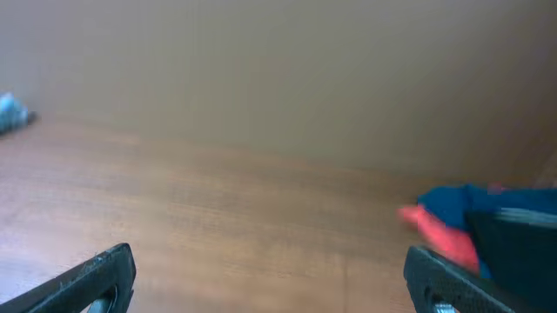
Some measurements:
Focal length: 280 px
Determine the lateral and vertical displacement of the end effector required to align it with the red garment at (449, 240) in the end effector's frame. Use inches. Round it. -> 10 inches right / 8 inches down
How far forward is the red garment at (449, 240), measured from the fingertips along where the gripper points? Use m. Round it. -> 0.26 metres
